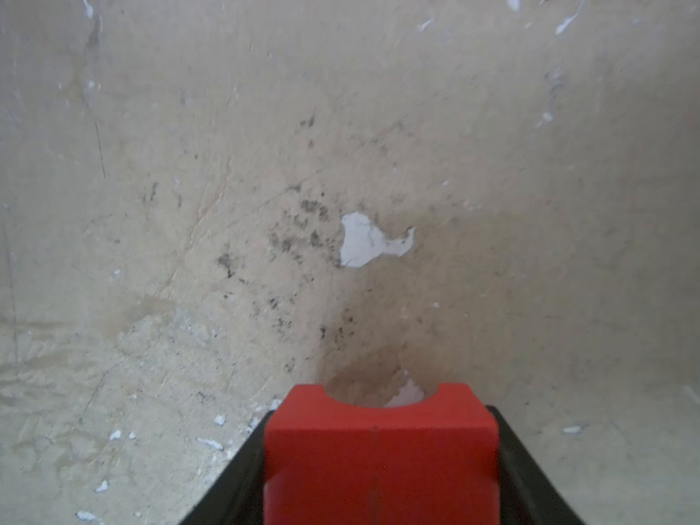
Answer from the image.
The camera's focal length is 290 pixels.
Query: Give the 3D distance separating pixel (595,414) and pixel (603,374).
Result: approximately 1.4 cm
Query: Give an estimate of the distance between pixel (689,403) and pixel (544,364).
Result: approximately 5.2 cm
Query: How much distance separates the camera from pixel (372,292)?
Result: approximately 11.8 cm
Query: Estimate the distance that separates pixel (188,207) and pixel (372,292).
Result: approximately 8.6 cm
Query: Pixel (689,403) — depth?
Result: approximately 9.7 cm
